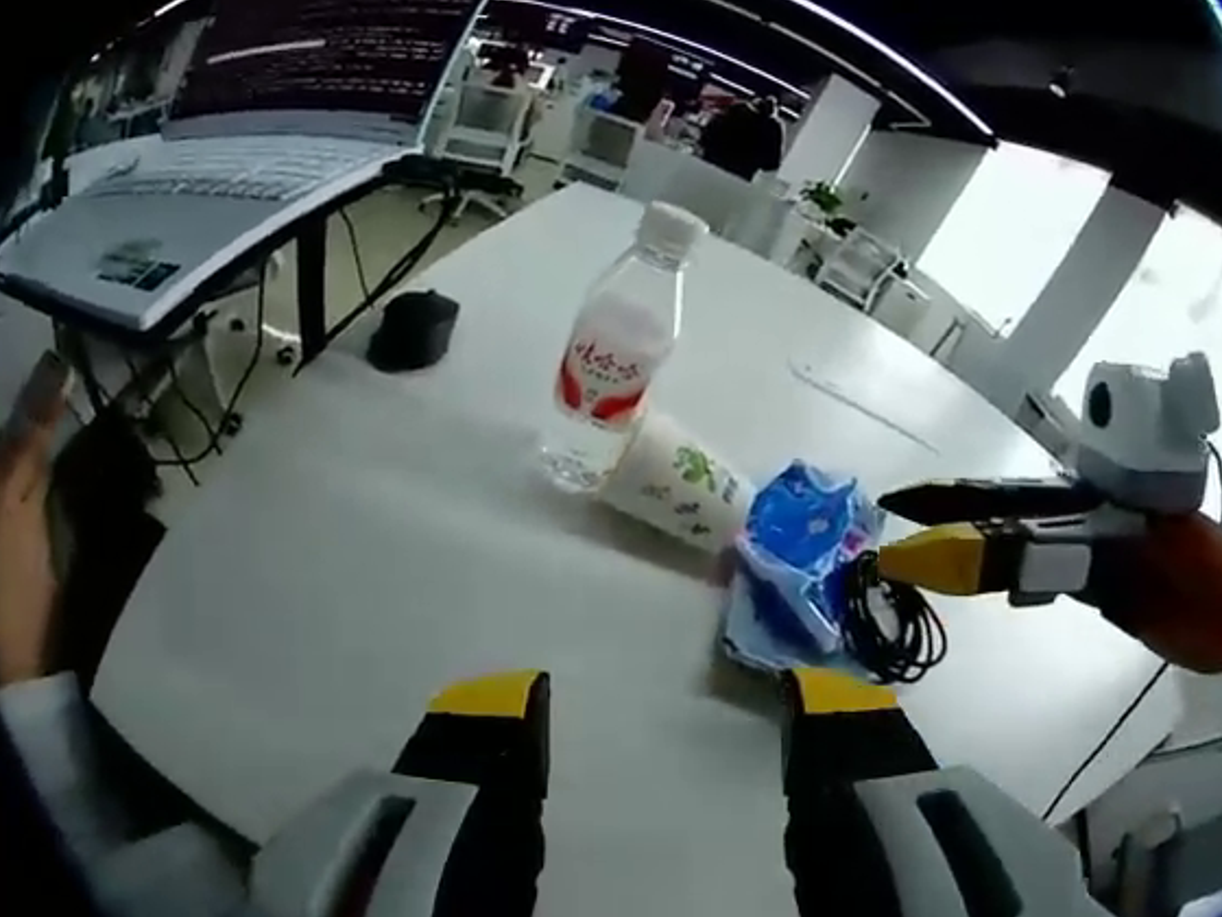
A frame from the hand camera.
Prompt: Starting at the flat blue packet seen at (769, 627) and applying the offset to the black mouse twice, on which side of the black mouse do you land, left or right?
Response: left

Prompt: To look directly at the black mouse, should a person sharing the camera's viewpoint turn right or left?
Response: left

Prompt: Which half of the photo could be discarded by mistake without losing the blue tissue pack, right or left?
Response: left

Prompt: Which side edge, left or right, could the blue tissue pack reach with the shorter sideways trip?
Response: right

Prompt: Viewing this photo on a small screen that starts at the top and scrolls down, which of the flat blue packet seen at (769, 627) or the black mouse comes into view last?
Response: the flat blue packet

